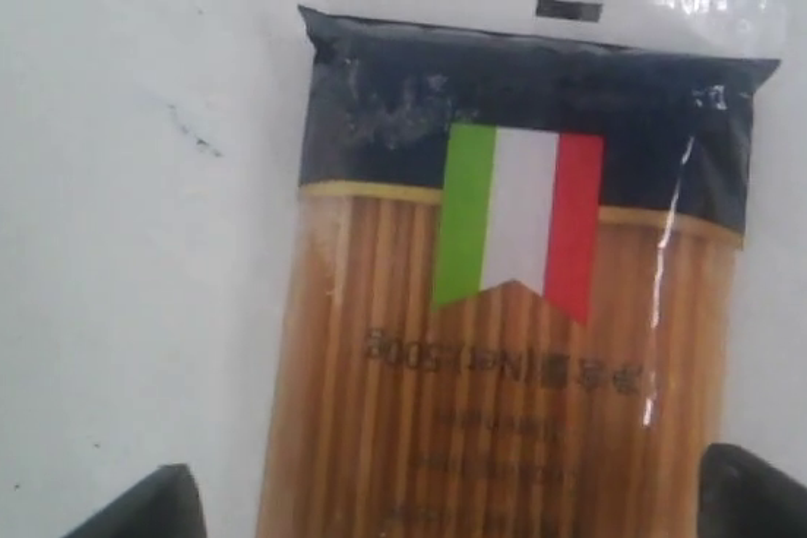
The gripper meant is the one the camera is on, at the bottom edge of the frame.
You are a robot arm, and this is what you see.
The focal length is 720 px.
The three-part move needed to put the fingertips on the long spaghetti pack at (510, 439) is 1.2cm right, 0.7cm up and 1.4cm forward.
